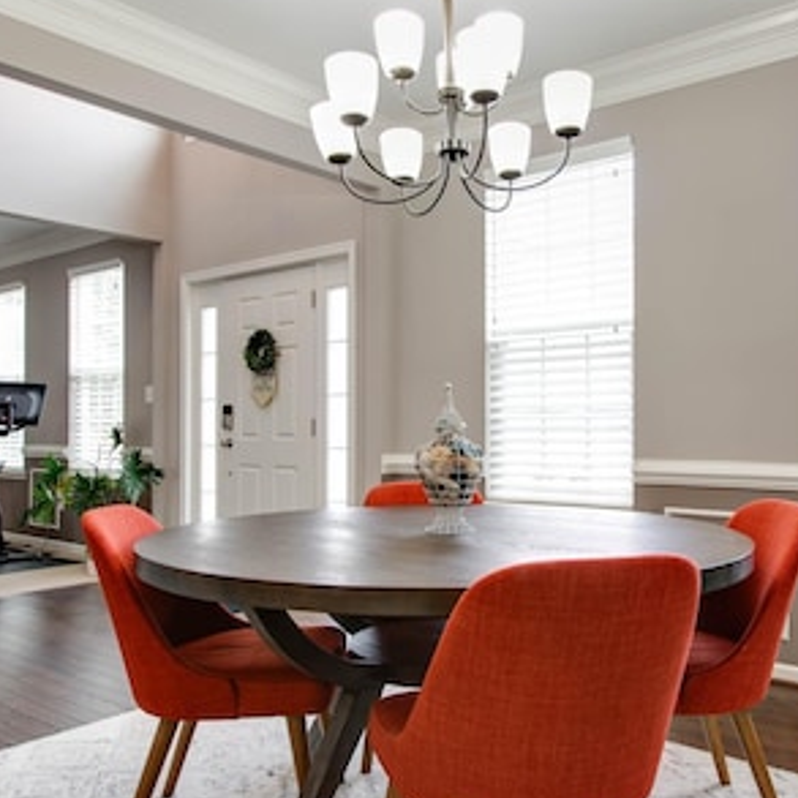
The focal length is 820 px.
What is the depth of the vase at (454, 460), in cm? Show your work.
Edge pixels: (450, 384), (449, 535)
True size ~ 38.5 cm
Apparent size = sqrt((450 - 449)**2 + (535 - 384)**2) = 151 px
Distance from the camera = focal length * true size / apparent size = 820 * 38.5 / 151 = 209.1 cm
